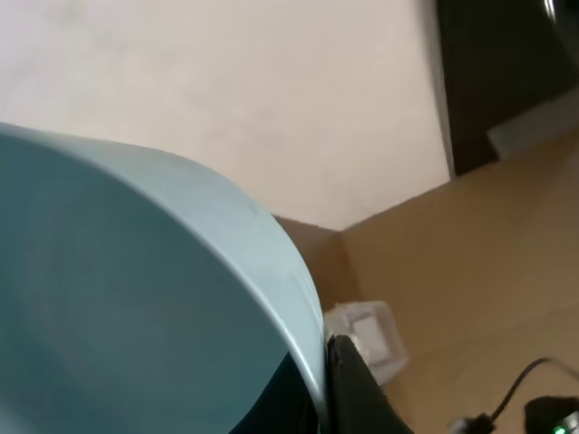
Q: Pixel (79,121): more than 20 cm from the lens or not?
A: yep
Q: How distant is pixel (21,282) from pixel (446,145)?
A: approx. 77.5 cm
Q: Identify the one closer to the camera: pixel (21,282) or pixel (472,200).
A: pixel (21,282)
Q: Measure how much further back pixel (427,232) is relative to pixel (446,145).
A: approx. 28.4 cm
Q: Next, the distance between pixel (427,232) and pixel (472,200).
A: approx. 14.3 cm
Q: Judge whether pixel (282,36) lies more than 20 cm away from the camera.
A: yep
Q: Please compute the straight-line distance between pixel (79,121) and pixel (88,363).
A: approx. 26.3 cm
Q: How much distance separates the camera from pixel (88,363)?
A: approx. 13.0 cm
